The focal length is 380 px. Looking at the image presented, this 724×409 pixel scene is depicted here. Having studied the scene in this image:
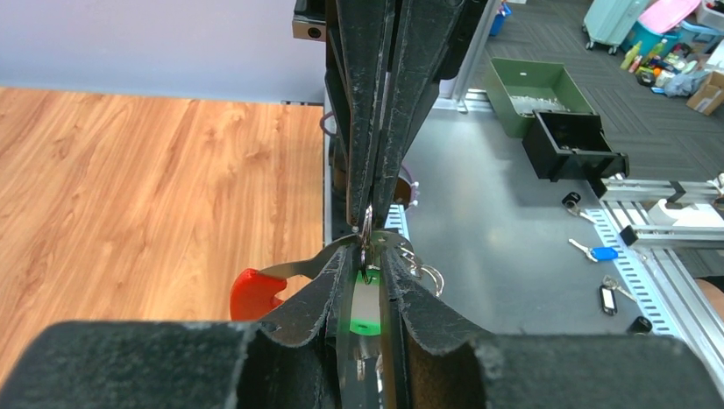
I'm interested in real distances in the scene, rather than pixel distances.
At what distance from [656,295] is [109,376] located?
28.64 inches

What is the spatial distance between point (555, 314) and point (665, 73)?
3.337 meters

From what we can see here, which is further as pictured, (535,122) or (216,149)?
(535,122)

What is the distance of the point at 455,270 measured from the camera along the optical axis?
55.5cm

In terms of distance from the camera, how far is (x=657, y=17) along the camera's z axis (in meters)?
3.008

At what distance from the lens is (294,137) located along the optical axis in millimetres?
711

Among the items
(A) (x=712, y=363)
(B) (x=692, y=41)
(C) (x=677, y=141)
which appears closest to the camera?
(A) (x=712, y=363)

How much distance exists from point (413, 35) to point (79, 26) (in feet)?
2.732

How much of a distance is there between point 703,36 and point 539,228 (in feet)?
12.031

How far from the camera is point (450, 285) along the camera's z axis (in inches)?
21.18

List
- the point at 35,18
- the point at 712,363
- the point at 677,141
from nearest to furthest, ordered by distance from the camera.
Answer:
the point at 712,363 < the point at 35,18 < the point at 677,141

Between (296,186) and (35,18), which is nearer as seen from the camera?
(296,186)

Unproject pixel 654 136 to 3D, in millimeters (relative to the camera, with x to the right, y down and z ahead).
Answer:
(1904, -446, 2415)

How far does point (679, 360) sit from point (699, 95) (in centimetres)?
374.5

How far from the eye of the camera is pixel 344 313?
99mm

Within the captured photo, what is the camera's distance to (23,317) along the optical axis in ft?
1.461

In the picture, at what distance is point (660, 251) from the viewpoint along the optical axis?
2.064 feet

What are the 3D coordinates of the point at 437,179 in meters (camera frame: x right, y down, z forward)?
(0.136, -0.045, 0.677)

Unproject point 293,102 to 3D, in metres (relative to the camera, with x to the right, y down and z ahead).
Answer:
(-0.151, -0.224, 0.841)

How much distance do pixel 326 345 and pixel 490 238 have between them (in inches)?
22.92

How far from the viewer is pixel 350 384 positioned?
1.431ft

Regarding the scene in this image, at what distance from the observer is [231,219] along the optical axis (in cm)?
57.3

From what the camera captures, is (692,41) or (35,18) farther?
(692,41)
